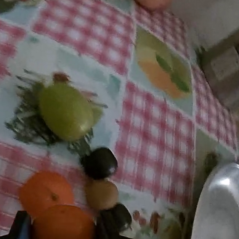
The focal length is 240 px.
Could you work out the distance between the green fruit at pixel x=64, y=112 and the brown fruit at pixel x=102, y=194? Spell it out.
Answer: Seven centimetres.
Which one is closer to the lens, the point at x=175, y=80 or the green fruit at pixel x=64, y=112, in this image?
Answer: The green fruit at pixel x=64, y=112.
For this image, determine the depth of the point at x=48, y=93. Spell it out.
Answer: Eighteen centimetres.
Quick check: how far is the point at x=218, y=185 from the dark fruit at pixel x=100, y=162? Spell it out.
Answer: Twenty-one centimetres.
Please give distance of the point at x=175, y=80 from the point at x=48, y=93. Spell it out.
Answer: Twenty-one centimetres.
In this picture, how far from the camera is the dark fruit at pixel x=100, y=162? Spell it out.
Answer: Nineteen centimetres.
I'm checking: the brown fruit at pixel x=102, y=194 further than 30 centimetres from the camera? (yes/no)
Answer: No.
What depth would a depth sensor at the camera report for the point at x=117, y=169? Spell it out.
Answer: Twenty centimetres.
